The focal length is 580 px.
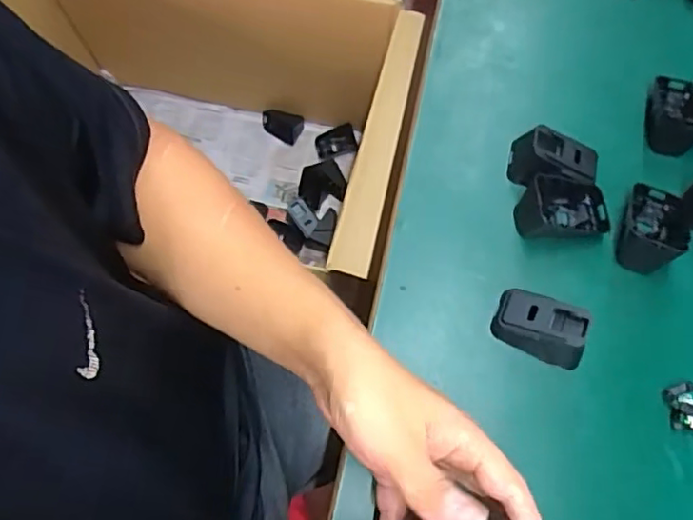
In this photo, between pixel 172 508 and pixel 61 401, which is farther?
pixel 172 508

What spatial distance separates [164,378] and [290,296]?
9.7 cm

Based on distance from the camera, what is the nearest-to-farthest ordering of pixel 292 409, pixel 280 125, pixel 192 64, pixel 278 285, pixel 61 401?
pixel 61 401, pixel 278 285, pixel 292 409, pixel 192 64, pixel 280 125

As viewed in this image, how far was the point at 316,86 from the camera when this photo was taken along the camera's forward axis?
895 mm

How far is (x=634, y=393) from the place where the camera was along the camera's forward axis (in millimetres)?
425

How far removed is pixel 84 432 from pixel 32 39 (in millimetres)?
200

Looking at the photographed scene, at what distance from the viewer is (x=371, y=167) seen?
0.75 metres

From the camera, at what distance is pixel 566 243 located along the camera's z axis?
472 mm

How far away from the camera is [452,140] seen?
0.51 meters

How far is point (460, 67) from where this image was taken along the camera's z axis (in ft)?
1.75

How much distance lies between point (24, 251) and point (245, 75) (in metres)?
0.71

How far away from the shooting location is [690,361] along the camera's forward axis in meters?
0.43

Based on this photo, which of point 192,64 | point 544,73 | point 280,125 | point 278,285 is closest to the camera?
point 278,285

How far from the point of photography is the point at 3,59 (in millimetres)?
269

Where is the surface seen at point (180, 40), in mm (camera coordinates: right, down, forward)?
(-242, -320, 856)

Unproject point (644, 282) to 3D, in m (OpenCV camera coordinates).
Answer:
(0.236, 0.018, 0.457)

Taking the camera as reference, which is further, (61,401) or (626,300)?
(626,300)

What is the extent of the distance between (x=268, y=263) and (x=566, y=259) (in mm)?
244

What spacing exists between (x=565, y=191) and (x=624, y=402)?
165 millimetres

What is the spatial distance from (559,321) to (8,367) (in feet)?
1.11

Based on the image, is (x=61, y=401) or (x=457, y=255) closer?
(x=61, y=401)

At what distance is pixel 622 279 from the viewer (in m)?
0.46

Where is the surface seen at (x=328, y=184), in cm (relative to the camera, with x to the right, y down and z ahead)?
(-2.8, -12.3, 95.1)
